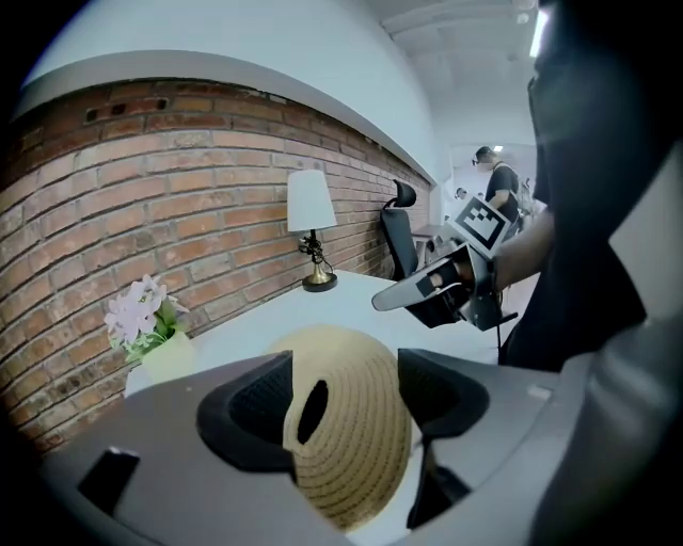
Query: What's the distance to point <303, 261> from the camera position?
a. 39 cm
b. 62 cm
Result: b
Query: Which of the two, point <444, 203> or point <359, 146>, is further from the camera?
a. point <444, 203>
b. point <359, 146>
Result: a
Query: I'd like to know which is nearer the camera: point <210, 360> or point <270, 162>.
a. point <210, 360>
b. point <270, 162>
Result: a
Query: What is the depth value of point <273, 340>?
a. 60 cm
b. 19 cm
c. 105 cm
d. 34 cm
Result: d
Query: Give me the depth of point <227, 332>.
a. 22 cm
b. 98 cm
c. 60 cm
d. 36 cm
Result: d
